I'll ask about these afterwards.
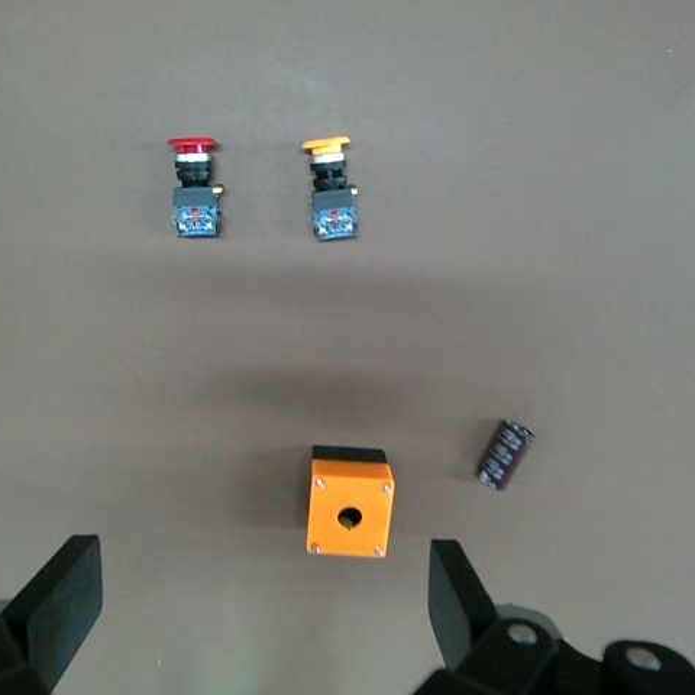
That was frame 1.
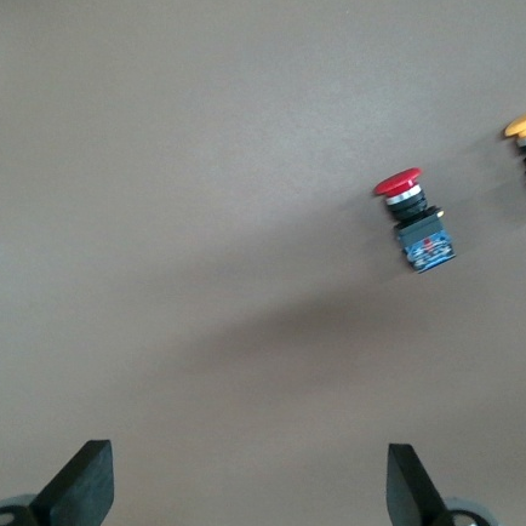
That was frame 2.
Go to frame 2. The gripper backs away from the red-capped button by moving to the left.
